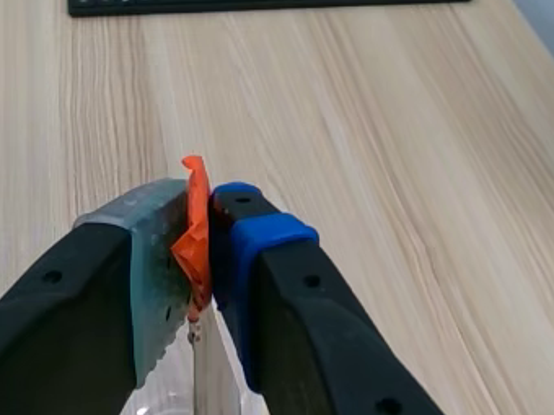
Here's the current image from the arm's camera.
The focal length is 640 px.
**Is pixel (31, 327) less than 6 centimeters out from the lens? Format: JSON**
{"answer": false}

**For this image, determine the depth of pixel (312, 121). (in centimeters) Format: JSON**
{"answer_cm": 55.4}

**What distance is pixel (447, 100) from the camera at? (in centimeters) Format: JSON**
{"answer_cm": 58.6}

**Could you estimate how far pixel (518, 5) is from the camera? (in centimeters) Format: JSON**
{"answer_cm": 80.2}

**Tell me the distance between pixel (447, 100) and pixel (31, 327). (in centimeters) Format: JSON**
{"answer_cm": 55.5}

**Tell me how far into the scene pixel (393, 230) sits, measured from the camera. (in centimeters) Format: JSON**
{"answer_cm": 49.7}

